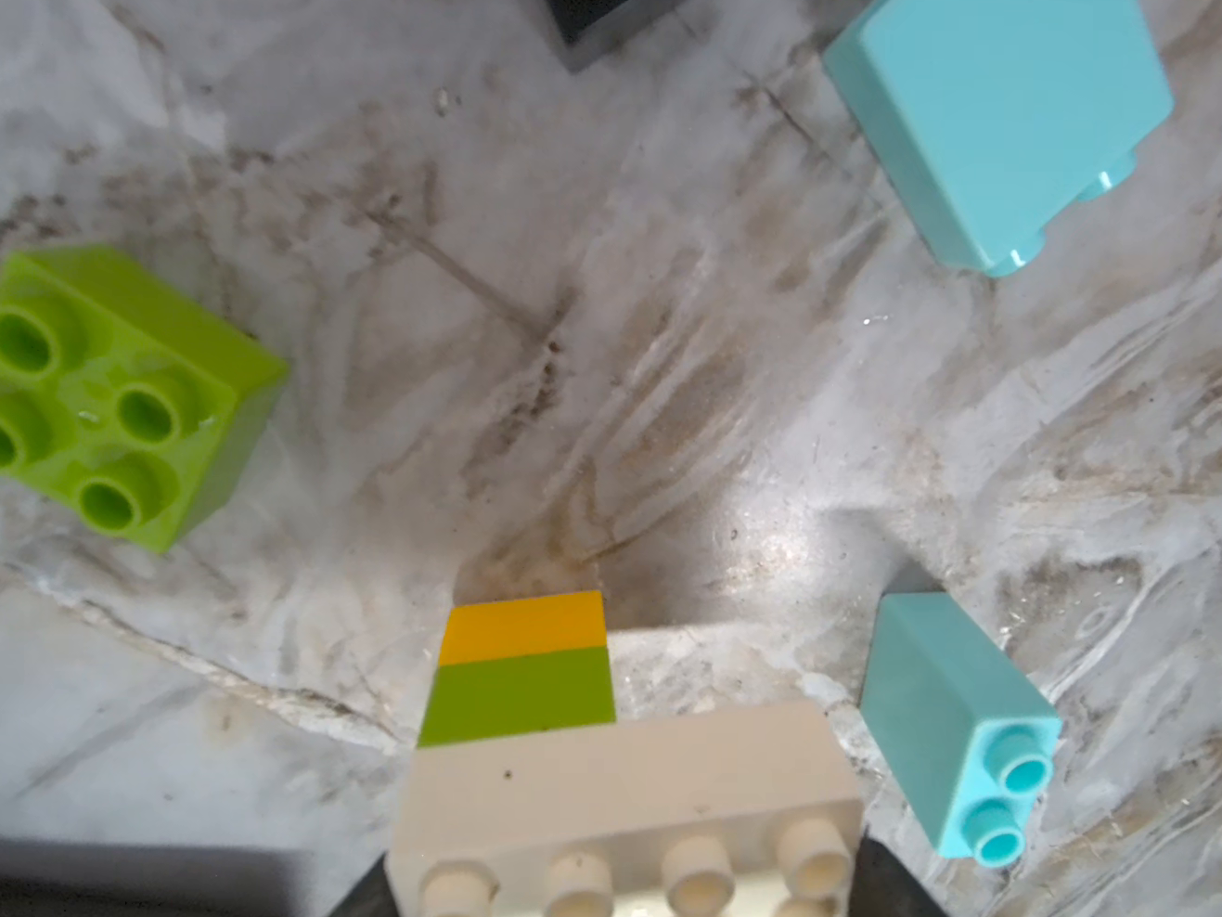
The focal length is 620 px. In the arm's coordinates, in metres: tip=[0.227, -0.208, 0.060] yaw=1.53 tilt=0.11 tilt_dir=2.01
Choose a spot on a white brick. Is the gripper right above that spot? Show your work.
White brick: at (624, 790)
Going straight down, the gripper lands at: (637, 874)
Offset right in the picture ≈ -0.002 m
Offset up in the picture ≈ 0.018 m
Picture right, in the arm's axes = (cos(yaw), sin(yaw)) = (cos(1.53), sin(1.53)) = (0.041, 0.999)
Picture up, in the arm's axes = (-sin(yaw), cos(yaw)) = (-0.999, 0.041)
Move = offset right × picture right + offset up × picture up = -0.002 × (0.041, 0.999) + 0.018 × (-0.999, 0.041) = (-0.018, -0.001) m
Target = tip + move = (0.227, -0.208) + (-0.018, -0.001) = (0.209, -0.209) m
Length of the move = √((-0.018)² + (-0.001)²) = 0.018 m
Lined up (within 0.02 m)? 0.018 < 0.02, so yes
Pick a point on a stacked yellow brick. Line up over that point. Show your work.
Stacked yellow brick: at (523, 626)
Going straight down, the gripper lands at: (637, 874)
Offset right in the picture ≈ -0.018 m
Offset up in the picture ≈ 0.018 m
Picture right, in the arm's axes = (cos(yaw), sin(yaw)) = (cos(1.53), sin(1.53)) = (0.041, 0.999)
Picture up, in the arm's axes = (-sin(yaw), cos(yaw)) = (-0.999, 0.041)
Move = offset right × picture right + offset up × picture up = -0.018 × (0.041, 0.999) + 0.018 × (-0.999, 0.041) = (-0.019, -0.017) m
Target = tip + move = (0.227, -0.208) + (-0.019, -0.017) = (0.208, -0.225) m
Length of the move = √((-0.019)² + (-0.017)²) = 0.025 m
Already lined up (within 0.02 m)? 0.025 ≥ 0.02, so no
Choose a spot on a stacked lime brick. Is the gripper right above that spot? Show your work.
Stacked lime brick: at (517, 695)
Going straight down, the gripper lands at: (637, 874)
Offset right in the picture ≈ -0.018 m
Offset up in the picture ≈ 0.017 m
Picture right, in the arm's axes = (cos(yaw), sin(yaw)) = (cos(1.53), sin(1.53)) = (0.041, 0.999)
Picture up, in the arm's axes = (-sin(yaw), cos(yaw)) = (-0.999, 0.041)
Move = offset right × picture right + offset up × picture up = -0.018 × (0.041, 0.999) + 0.017 × (-0.999, 0.041) = (-0.018, -0.017) m
Target = tip + move = (0.227, -0.208) + (-0.018, -0.017) = (0.209, -0.225) m
Length of the move = √((-0.018)² + (-0.017)²) = 0.025 m
Lined up (within 0.02 m)? 0.025 ≥ 0.02, so no
